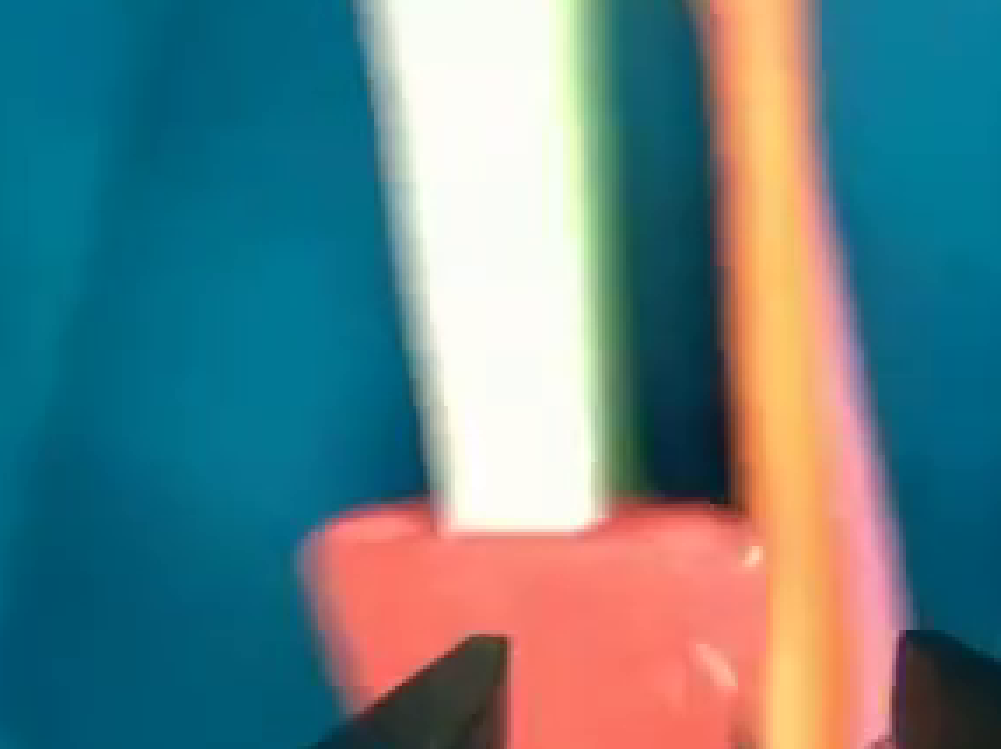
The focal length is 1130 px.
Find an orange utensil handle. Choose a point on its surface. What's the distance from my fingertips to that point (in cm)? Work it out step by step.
Where the fingertips would meet: at (708, 674), depth ≈ 10.9 cm
Orange utensil handle: at (757, 54), depth ≈ 14.2 cm
Ahead = object depth − fingertip depth = 14.2 − 10.9 = 3.3 cm
Right of the fingertips ≈ 0.9 cm
Down from the fingertips ≈ -7.2 cm
Straight-line distance = √(ahead² + right² + down²) = √(3.3² + 0.9² + (-7.2)²) = 8.0 cm
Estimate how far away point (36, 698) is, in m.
0.192
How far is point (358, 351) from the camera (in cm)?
17.1
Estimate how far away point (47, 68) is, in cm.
14.3
